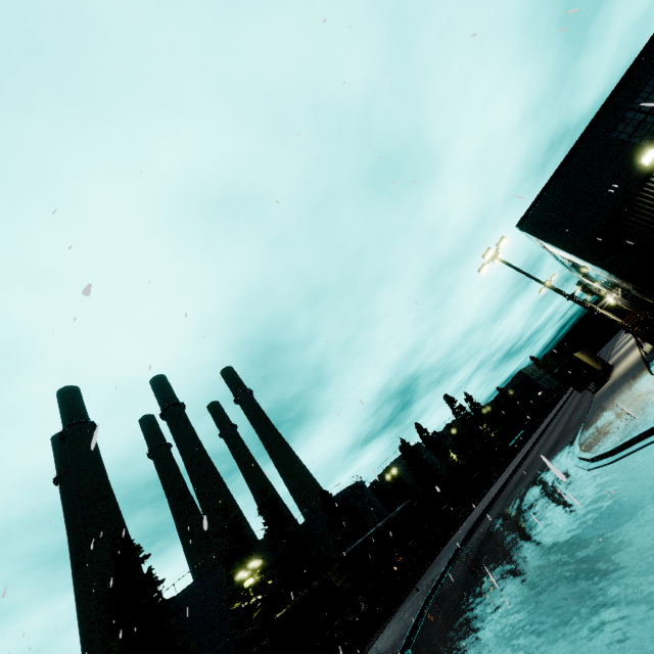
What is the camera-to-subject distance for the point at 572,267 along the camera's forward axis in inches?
961

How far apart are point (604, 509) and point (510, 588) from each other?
3.85 metres

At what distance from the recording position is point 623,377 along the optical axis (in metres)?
23.9

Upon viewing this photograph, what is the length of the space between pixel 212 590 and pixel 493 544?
1196 inches

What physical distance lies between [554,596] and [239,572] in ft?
96.4

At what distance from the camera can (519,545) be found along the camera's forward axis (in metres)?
13.2

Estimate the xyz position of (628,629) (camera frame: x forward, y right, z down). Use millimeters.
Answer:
(5020, 4635, 4651)

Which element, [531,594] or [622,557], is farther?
[531,594]

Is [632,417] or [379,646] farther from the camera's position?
[379,646]

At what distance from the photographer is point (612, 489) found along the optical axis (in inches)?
392

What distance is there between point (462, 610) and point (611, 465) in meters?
7.78

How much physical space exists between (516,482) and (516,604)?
74.5 ft

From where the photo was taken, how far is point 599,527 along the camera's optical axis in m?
8.64

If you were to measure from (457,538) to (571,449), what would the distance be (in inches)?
531

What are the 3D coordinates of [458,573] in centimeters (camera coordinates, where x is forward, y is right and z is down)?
(1833, 736, 1383)

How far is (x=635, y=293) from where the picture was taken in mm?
18141

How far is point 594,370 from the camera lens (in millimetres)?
30875

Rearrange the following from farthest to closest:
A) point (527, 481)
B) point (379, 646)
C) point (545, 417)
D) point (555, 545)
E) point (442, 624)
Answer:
point (545, 417)
point (527, 481)
point (379, 646)
point (442, 624)
point (555, 545)

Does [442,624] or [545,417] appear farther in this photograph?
[545,417]

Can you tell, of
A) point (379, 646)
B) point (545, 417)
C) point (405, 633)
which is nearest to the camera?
point (405, 633)

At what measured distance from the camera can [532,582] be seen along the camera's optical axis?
9258mm

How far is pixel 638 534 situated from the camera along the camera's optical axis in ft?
22.6

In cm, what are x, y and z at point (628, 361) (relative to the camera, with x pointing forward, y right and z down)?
(2970, 2743, 311)
